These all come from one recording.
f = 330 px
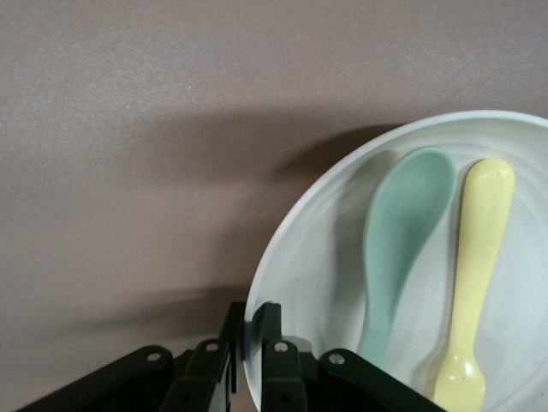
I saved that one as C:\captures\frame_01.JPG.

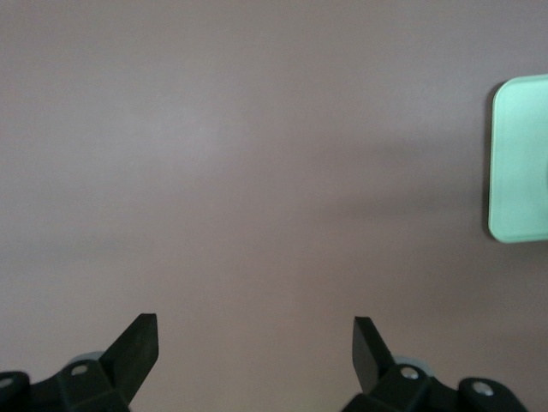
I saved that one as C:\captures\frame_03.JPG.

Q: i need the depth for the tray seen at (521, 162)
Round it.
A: The depth is 55 cm.
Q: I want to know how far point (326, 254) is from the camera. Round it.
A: 59 cm or so.
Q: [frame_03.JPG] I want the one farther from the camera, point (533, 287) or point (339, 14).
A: The farther one is point (533, 287).
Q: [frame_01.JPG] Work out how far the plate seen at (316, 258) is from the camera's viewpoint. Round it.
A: It's about 16 cm away.
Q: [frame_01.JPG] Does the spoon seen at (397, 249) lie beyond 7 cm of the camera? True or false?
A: True.
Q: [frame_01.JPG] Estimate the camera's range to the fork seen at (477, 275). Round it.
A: I'd estimate 17 cm.
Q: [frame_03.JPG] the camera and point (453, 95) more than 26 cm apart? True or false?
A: True.
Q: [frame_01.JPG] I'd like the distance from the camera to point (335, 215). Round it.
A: I'd estimate 16 cm.
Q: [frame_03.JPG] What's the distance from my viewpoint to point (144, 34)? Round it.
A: Point (144, 34) sits about 52 cm away.
